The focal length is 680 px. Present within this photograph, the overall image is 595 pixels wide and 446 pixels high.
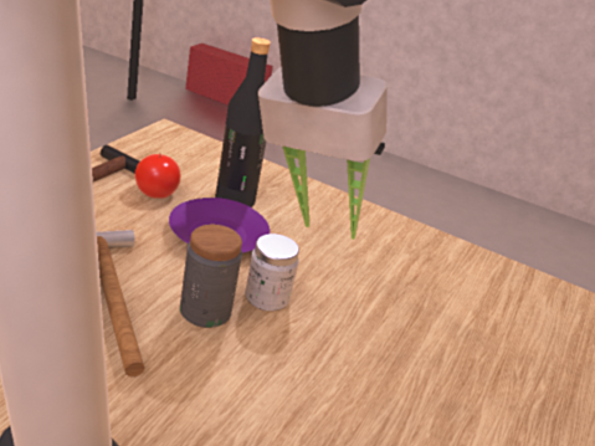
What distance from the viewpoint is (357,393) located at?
0.891 m

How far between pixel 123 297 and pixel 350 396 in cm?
33.3

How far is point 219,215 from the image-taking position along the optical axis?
1.180m

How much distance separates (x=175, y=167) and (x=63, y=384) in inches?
29.81

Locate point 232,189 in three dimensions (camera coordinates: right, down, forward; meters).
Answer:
(-0.115, -0.059, 1.196)

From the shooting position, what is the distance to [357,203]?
69.0 cm

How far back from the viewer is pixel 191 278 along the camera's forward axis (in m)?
0.896

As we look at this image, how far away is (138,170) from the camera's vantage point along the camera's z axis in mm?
1165

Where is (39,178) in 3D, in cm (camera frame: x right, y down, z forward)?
(-13.9, -2.4, 35.3)

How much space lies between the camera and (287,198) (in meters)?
1.292

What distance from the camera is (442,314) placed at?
1.072 m

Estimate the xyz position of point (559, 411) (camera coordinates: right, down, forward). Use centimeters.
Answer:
(34.4, 24.9, 94.0)

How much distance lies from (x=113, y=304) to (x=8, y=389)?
1.455 feet

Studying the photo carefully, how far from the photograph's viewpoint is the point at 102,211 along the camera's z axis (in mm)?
1130

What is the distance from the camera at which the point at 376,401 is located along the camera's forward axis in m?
0.885
